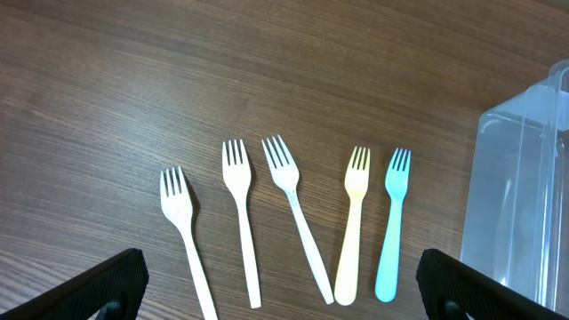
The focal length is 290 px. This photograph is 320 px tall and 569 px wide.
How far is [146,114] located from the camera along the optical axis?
30.2cm

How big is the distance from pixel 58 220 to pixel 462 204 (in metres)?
0.42

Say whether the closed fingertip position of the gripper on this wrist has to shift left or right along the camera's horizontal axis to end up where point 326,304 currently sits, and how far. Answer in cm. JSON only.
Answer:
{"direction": "right", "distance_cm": 4.2}

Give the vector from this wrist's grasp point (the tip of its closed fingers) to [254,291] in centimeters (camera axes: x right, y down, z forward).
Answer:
(-2.8, 9.2, 18.2)

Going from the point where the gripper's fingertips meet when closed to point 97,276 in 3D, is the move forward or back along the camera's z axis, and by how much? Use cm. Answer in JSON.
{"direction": "back", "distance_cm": 2.3}

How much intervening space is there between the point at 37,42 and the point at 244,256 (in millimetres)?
316

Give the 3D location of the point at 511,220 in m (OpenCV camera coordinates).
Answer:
(0.206, 0.054, 0.259)

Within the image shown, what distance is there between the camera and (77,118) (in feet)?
0.96

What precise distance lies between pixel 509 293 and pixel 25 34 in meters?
0.44

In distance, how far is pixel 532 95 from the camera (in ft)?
0.91

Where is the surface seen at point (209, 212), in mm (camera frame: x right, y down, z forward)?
(-76, 52, 289)

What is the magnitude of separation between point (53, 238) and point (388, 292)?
0.33m

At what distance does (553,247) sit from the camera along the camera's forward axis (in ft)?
1.06

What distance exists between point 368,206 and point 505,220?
12.4 cm

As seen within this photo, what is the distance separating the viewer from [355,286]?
285 millimetres

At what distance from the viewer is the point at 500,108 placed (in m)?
0.32

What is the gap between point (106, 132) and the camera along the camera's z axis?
29.4cm

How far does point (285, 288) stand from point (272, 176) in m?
0.11

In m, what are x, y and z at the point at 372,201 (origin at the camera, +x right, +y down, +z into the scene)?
(0.095, 0.044, 0.311)

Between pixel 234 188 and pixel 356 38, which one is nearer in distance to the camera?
pixel 234 188

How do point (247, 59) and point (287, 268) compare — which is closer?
point (287, 268)

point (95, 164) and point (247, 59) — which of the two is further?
point (247, 59)

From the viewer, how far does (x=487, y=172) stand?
30.9 cm

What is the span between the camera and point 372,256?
0.981 feet

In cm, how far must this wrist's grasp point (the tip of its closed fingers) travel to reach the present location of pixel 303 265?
20.8
